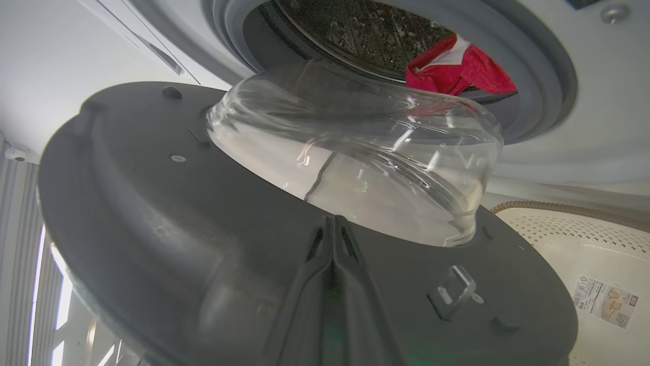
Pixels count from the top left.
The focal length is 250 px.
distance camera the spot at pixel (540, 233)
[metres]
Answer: 0.412
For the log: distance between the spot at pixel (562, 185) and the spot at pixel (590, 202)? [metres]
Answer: 0.051
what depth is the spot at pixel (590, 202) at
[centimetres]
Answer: 33.6
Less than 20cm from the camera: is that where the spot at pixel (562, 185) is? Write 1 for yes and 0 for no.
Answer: 0
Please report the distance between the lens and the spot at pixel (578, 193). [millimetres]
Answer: 335
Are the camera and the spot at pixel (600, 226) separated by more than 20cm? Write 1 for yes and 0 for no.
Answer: 1
